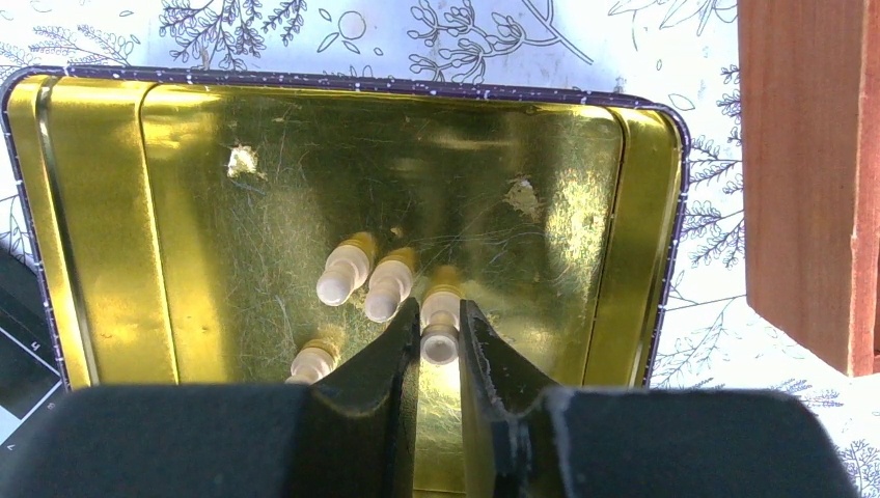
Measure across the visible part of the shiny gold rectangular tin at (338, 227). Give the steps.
Actual size: about 16.8 cm
Opposite edges: (35, 227), (676, 227)
Size in pixels = 676 - 35 = 641 px
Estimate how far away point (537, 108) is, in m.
0.148
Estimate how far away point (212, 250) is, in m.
0.171
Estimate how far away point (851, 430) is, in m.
0.187
